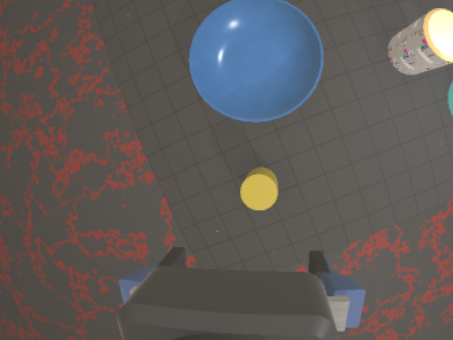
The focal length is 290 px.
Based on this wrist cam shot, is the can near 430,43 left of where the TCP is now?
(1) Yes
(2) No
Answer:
2
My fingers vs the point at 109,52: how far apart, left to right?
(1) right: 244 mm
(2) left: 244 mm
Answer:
2
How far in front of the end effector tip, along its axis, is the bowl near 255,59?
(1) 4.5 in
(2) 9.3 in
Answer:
2
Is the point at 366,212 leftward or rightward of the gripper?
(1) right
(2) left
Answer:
1
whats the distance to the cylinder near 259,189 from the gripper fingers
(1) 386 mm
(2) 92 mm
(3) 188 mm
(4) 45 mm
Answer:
3
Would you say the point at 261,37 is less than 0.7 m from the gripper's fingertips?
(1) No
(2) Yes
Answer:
2
